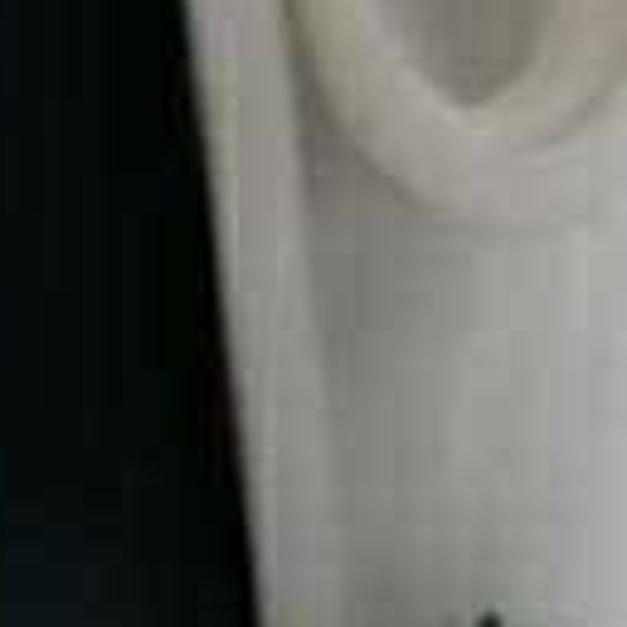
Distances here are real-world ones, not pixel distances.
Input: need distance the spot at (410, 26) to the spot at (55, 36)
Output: I get 45 mm.
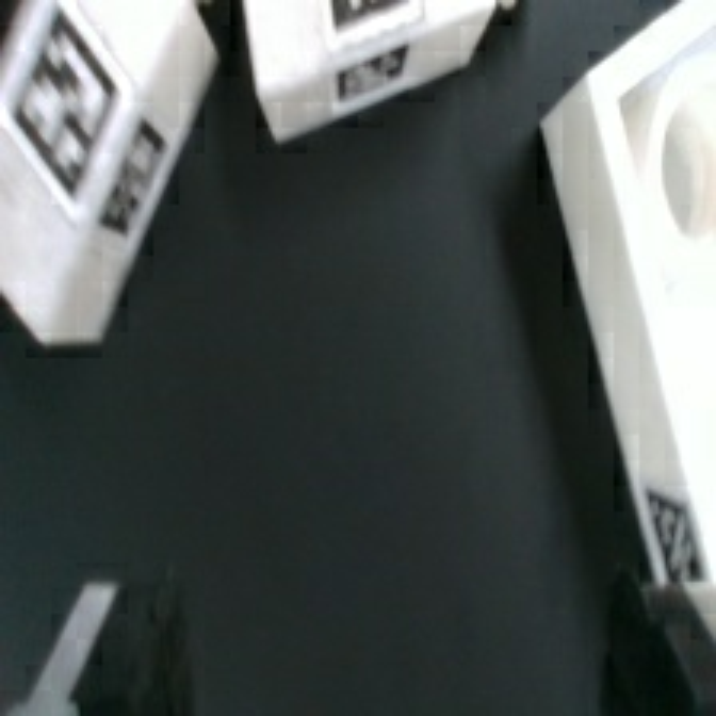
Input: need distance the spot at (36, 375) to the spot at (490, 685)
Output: I get 151 mm.
